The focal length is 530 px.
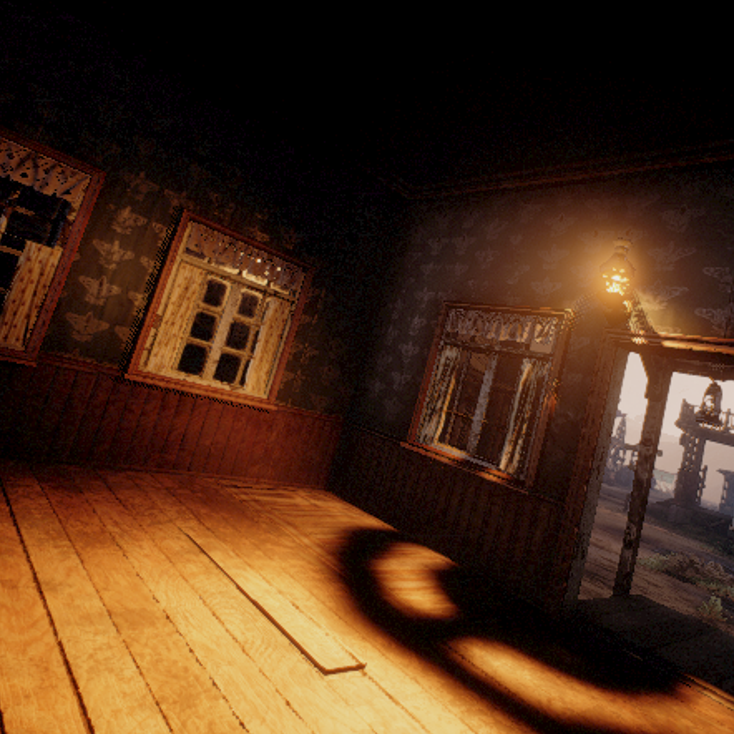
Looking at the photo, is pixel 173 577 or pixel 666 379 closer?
pixel 173 577

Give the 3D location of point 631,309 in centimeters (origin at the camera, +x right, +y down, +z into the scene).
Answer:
(222, -49, 431)

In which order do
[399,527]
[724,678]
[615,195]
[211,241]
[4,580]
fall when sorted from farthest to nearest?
[399,527], [211,241], [615,195], [724,678], [4,580]

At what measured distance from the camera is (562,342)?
463 centimetres

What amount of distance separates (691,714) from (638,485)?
9.21 feet

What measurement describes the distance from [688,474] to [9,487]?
29929 mm

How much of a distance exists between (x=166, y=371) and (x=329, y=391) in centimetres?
196

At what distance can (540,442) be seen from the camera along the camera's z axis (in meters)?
4.60

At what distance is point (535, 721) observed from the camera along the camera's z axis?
271 centimetres

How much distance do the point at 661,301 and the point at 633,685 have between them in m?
2.68

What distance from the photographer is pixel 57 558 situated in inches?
120

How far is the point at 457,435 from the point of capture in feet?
74.4

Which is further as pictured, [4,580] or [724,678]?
[724,678]

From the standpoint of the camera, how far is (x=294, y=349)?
607 centimetres

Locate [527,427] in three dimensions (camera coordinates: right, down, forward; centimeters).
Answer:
(144, 52, 476)

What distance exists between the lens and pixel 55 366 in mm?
4607

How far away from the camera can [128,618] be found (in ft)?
8.73

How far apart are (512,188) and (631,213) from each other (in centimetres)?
137

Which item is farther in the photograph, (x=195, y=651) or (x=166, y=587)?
(x=166, y=587)

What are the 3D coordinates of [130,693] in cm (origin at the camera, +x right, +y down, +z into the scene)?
(-87, 119, 216)

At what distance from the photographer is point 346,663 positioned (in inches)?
107

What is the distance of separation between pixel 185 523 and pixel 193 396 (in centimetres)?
159

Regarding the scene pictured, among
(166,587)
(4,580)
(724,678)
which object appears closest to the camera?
(4,580)
